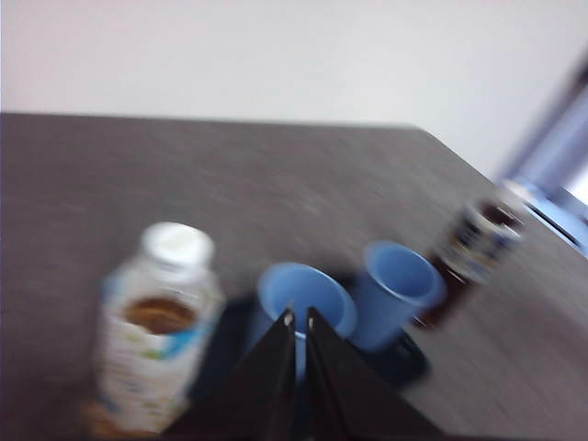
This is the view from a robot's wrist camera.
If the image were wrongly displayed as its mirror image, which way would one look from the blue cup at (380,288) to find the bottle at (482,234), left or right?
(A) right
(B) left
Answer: (B)
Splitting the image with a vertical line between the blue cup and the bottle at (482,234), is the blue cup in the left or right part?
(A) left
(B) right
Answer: (A)
